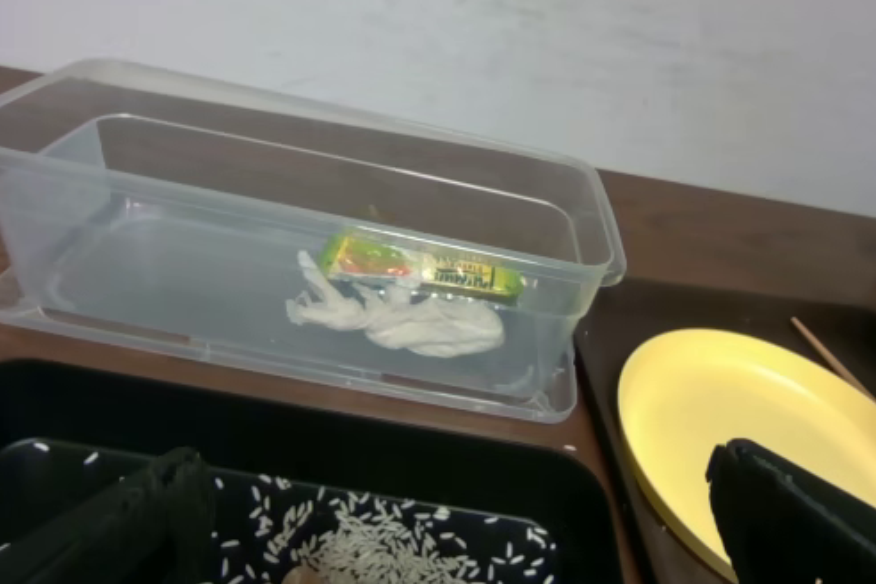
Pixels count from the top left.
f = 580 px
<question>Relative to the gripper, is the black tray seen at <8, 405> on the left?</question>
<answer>yep</answer>
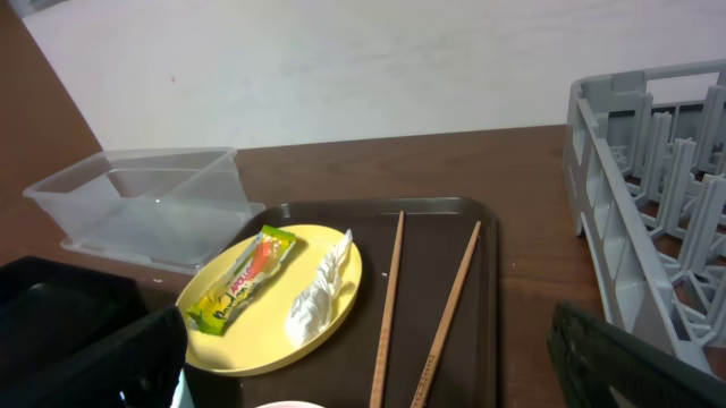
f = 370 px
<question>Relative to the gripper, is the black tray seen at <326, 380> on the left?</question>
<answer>yep</answer>
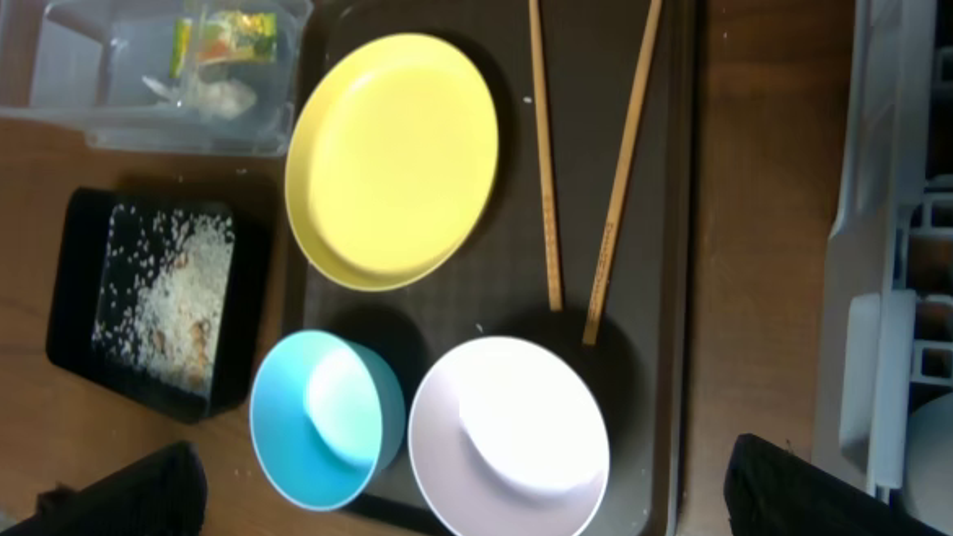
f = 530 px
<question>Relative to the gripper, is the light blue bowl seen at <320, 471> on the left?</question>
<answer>yep</answer>
